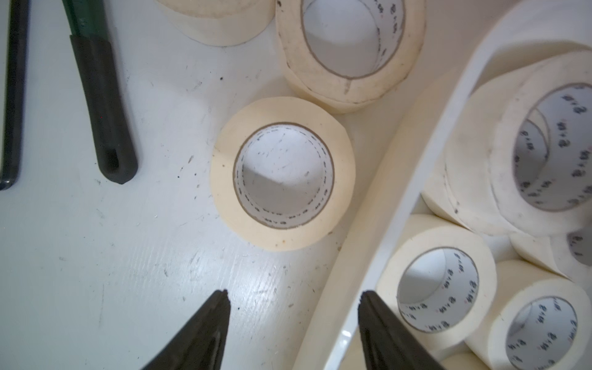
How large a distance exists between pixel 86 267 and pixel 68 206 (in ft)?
0.183

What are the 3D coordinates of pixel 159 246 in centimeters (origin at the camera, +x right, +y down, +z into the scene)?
(-12.9, 5.6, 19.6)

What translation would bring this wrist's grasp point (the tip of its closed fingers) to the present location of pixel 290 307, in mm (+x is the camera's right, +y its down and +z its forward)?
(-5, 72, 123)

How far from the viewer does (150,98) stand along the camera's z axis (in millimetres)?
179

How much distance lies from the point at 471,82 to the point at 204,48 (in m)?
0.195

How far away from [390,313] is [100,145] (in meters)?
0.226

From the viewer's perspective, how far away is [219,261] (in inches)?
8.04

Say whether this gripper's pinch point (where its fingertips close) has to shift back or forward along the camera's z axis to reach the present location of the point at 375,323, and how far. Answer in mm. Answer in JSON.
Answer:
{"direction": "back", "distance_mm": 18}

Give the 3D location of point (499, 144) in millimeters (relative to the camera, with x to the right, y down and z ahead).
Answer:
(137, -25, 138)

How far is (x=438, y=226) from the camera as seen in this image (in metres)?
0.182

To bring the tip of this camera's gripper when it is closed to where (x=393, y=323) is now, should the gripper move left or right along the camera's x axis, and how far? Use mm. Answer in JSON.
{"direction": "right", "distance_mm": 34}

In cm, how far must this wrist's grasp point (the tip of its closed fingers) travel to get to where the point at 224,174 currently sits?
10.2

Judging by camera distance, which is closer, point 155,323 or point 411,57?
point 411,57

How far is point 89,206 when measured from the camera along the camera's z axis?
0.608 ft

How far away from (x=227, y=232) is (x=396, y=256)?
0.517ft

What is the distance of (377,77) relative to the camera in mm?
160

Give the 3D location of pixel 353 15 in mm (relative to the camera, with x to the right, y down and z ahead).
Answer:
(53, -141, 185)

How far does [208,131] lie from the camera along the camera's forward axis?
0.615ft

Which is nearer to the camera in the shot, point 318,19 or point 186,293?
point 318,19

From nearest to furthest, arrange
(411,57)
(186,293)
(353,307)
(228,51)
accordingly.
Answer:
(353,307)
(411,57)
(228,51)
(186,293)

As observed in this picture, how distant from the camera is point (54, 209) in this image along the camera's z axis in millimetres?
183

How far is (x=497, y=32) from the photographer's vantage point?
0.363 ft

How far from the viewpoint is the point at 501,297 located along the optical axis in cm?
20.2

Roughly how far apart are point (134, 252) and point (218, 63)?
182 mm

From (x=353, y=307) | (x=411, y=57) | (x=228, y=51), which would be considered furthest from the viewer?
(x=228, y=51)

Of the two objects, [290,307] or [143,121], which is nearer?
[143,121]

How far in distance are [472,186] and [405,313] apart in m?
0.135
